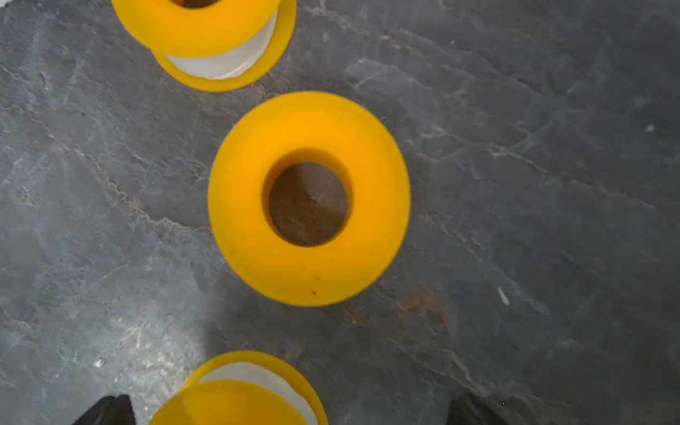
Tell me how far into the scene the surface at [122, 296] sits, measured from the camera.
approximately 12.2 cm
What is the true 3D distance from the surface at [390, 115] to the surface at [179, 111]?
approximately 7.7 cm
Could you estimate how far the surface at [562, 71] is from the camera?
approximately 13.6 cm
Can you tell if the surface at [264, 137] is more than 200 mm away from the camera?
no
